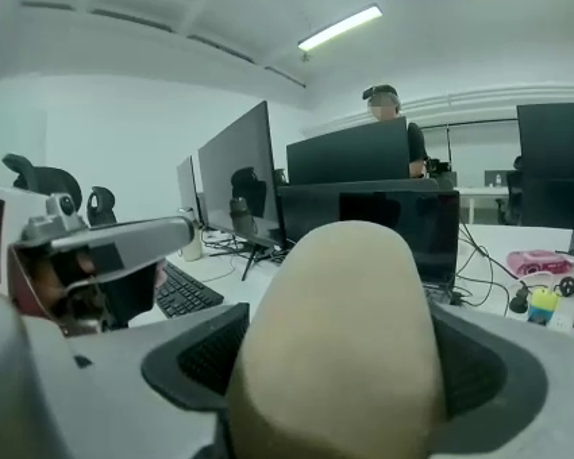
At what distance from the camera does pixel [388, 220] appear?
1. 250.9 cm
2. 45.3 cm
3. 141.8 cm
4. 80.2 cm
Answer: 2
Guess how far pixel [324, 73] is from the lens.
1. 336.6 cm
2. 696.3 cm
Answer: 1
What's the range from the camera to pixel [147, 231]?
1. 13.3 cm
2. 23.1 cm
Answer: 1
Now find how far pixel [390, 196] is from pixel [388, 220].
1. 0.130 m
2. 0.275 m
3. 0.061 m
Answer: 3
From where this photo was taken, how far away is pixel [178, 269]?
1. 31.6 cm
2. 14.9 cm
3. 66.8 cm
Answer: 3
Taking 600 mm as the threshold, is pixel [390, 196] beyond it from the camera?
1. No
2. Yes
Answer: 1
